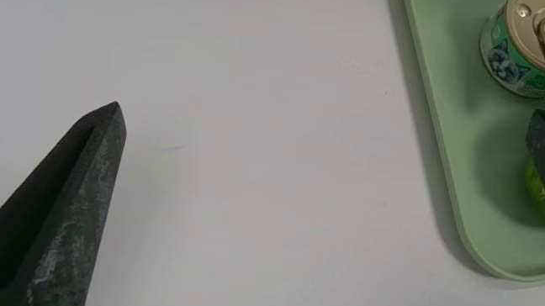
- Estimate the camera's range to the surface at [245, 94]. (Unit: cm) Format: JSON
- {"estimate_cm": 30}
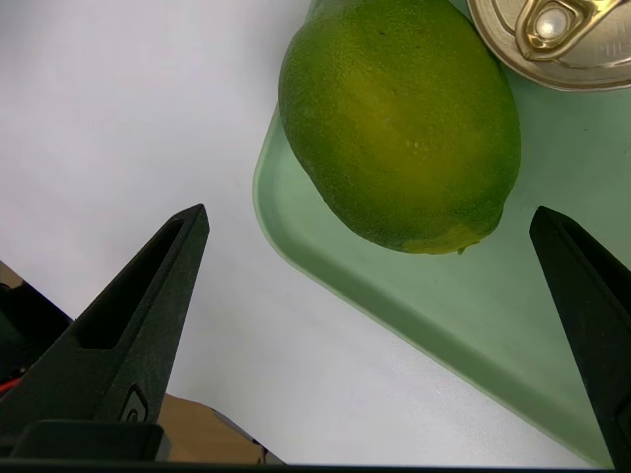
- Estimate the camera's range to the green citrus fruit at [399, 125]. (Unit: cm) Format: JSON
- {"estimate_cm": 10}
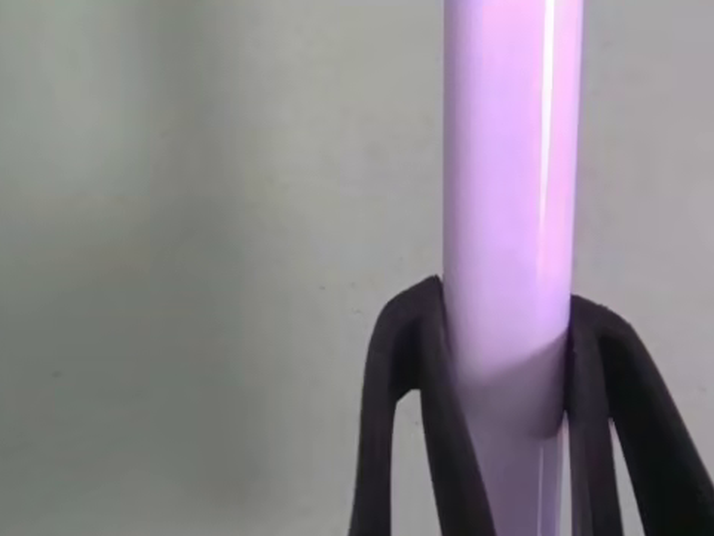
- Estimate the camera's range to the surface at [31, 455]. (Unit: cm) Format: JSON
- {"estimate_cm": 23}
